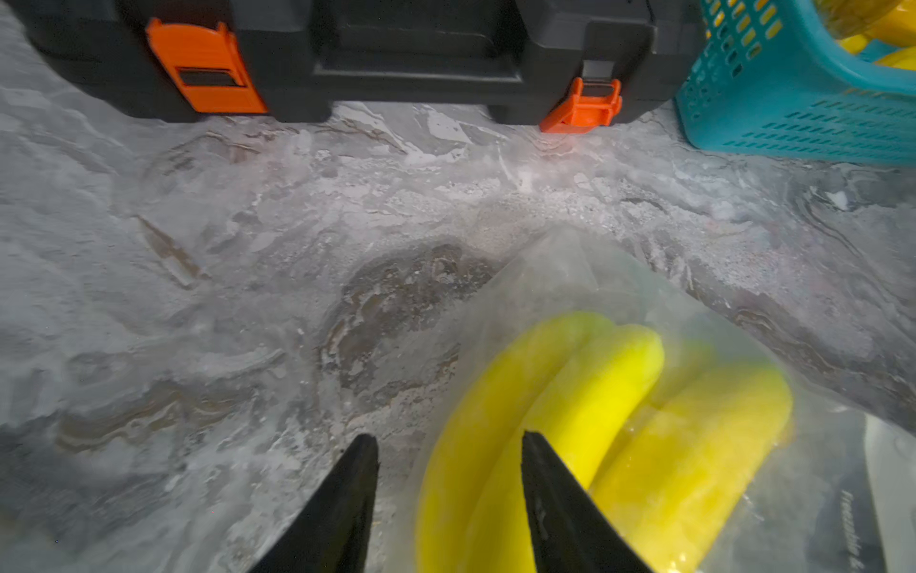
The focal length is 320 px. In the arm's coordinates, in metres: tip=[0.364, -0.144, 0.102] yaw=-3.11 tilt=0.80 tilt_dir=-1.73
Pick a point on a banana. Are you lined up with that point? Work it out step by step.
Banana: pixel (587, 402)
Spot straight below the gripper: (421, 418)
Error right in the image ~ 0.053 m
Error up in the image ~ 0.011 m
Image right, in the arm's axes = (cos(yaw), sin(yaw)) = (cos(-3.11), sin(-3.11)) = (-1.000, -0.032)
Image up, in the arm's axes = (-sin(yaw), cos(yaw)) = (0.032, -1.000)
Move = error right * image right + error up * image up = 0.053 * (-1.000, -0.032) + 0.011 * (0.032, -1.000) = (-0.053, -0.013) m
New position = tip + move = (0.364, -0.144) + (-0.053, -0.013) = (0.311, -0.157) m
Length of the move = sqrt((-0.053)**2 + (-0.013)**2) = 0.055 m
Lined up (within 0.02 m)? 0.055 >= 0.02, so no
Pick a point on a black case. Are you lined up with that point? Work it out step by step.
Black case: pixel (501, 54)
Spot straight below the gripper: (421, 418)
Error right in the image ~ 0.039 m
Error up in the image ~ 0.198 m
Image right, in the arm's axes = (cos(yaw), sin(yaw)) = (cos(-3.11), sin(-3.11)) = (-1.000, -0.032)
Image up, in the arm's axes = (-sin(yaw), cos(yaw)) = (0.032, -1.000)
Move = error right * image right + error up * image up = 0.039 * (-1.000, -0.032) + 0.198 * (0.032, -1.000) = (-0.033, -0.199) m
New position = tip + move = (0.364, -0.144) + (-0.033, -0.199) = (0.331, -0.343) m
Length of the move = sqrt((-0.033)**2 + (-0.199)**2) = 0.202 m
Lined up (within 0.02 m)? 0.202 >= 0.02, so no
